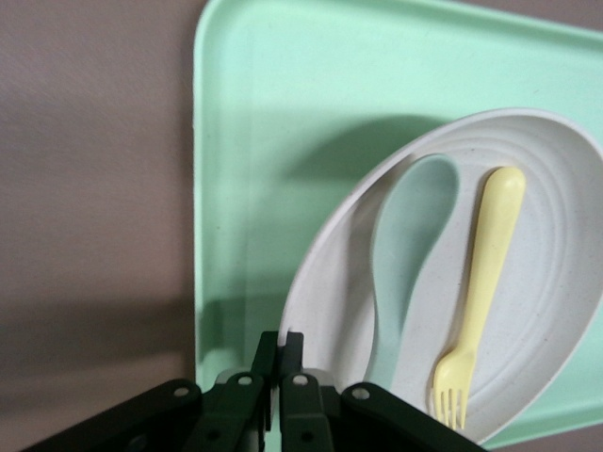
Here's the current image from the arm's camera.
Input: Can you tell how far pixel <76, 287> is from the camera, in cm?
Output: I'd say 15.8 cm.
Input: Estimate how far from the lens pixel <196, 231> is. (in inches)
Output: I'd say 6.0 in.
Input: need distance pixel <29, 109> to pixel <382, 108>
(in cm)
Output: About 14.7 cm.
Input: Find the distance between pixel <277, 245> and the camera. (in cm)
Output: Somewhere near 17.3 cm.
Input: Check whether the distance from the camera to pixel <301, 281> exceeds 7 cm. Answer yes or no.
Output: yes
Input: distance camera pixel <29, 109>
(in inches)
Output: Somewhere near 5.4 in.
